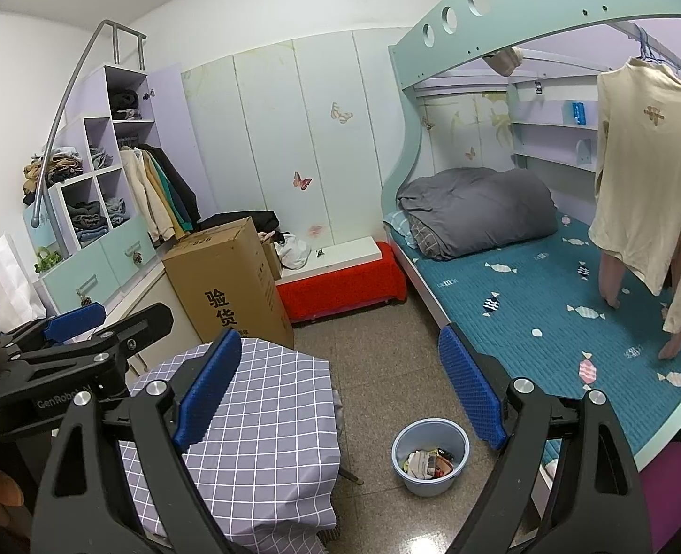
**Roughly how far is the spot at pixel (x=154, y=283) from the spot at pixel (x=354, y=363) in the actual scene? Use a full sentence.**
Between the spot at pixel (x=154, y=283) and the spot at pixel (x=354, y=363), the distance is 1.12 m.

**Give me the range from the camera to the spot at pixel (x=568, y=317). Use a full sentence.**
The spot at pixel (x=568, y=317) sits 0.83 m from the camera.

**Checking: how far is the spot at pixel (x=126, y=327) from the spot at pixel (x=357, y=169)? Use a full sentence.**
Between the spot at pixel (x=126, y=327) and the spot at pixel (x=357, y=169), the distance is 1.89 m.

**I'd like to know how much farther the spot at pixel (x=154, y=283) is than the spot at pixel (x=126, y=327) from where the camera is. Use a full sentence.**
The camera's distance to the spot at pixel (x=154, y=283) is greater than its distance to the spot at pixel (x=126, y=327) by 1.07 m.

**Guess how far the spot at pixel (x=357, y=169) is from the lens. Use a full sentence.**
Measured from the camera, the spot at pixel (x=357, y=169) is 1.84 m away.

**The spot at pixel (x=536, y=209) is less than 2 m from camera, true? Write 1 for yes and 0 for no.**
1

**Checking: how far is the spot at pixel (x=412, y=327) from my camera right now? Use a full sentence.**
Along the camera's viewing axis, the spot at pixel (x=412, y=327) is 1.69 m out.

